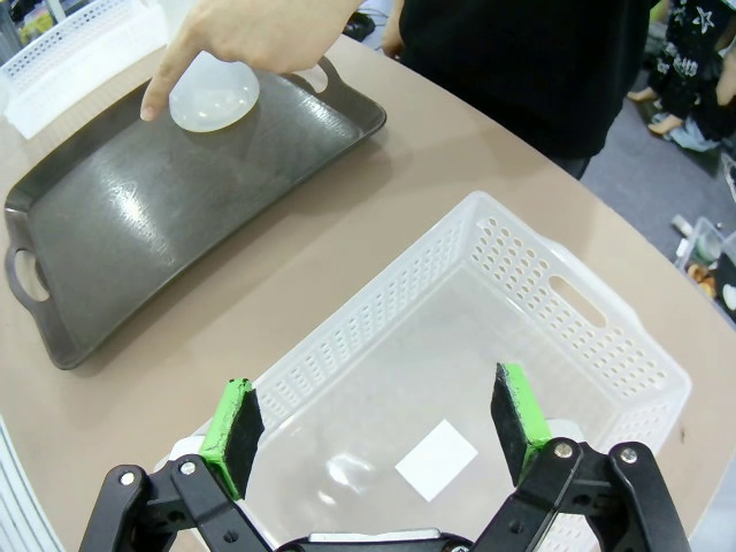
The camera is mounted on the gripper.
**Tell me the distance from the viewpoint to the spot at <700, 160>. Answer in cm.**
166.3 cm.

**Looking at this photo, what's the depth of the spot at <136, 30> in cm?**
44.8 cm.

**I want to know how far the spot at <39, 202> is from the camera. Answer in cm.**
38.4 cm.

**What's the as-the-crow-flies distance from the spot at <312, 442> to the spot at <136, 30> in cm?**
58.2 cm.

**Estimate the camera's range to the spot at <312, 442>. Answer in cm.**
28.7 cm.

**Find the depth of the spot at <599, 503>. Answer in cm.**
8.3 cm.

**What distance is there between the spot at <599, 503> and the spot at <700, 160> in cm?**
245.8 cm.

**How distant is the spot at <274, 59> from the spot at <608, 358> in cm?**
31.6 cm.

